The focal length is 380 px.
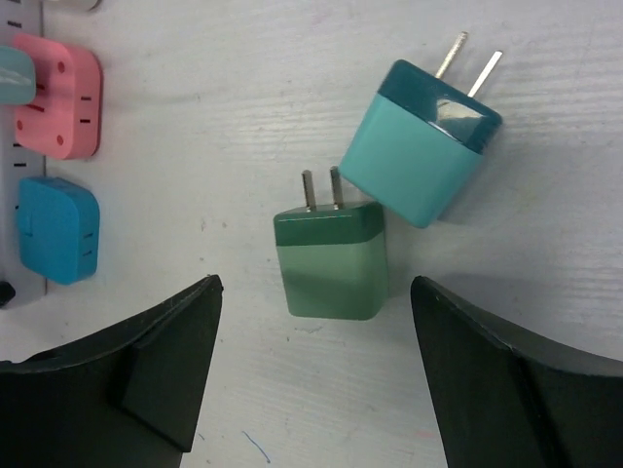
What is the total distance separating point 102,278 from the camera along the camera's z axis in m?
0.259

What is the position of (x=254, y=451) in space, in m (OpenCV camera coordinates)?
(-0.039, 0.126, 0.226)

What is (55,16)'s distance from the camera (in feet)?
0.752

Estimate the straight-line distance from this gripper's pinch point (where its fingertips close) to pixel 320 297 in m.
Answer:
0.009

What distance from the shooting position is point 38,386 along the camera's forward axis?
0.174 feet

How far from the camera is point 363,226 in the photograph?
0.143 metres

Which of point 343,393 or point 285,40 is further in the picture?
point 343,393

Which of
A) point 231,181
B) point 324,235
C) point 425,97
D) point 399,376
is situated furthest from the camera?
point 231,181

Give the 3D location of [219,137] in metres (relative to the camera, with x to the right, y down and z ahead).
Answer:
(-0.050, -0.051, 0.193)

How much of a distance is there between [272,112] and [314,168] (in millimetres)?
33

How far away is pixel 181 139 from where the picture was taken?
20.4 cm

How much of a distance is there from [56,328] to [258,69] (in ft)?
0.862

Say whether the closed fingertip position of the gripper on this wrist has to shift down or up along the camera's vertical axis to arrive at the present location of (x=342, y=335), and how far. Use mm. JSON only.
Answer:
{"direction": "down", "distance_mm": 28}

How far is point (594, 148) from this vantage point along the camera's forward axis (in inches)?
4.95

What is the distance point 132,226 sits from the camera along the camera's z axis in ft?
0.770

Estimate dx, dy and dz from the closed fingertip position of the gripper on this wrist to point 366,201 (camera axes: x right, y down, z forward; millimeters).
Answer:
(21, -34, 14)

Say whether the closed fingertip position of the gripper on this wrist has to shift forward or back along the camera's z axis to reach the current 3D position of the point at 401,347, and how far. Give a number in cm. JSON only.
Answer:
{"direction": "forward", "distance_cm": 2.2}

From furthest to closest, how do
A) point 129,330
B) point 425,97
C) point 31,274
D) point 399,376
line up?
point 31,274, point 399,376, point 425,97, point 129,330

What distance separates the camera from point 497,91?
0.442 ft

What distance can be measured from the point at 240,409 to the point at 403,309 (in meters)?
0.122

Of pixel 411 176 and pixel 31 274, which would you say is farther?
pixel 31 274

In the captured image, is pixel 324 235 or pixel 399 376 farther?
pixel 399 376

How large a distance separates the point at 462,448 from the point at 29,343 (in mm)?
365

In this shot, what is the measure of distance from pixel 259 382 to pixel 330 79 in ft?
0.528

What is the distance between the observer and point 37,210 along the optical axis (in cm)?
24.3

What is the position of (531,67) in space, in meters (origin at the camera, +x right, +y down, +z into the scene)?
(0.072, -0.059, 0.129)

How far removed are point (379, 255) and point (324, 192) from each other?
0.131 feet
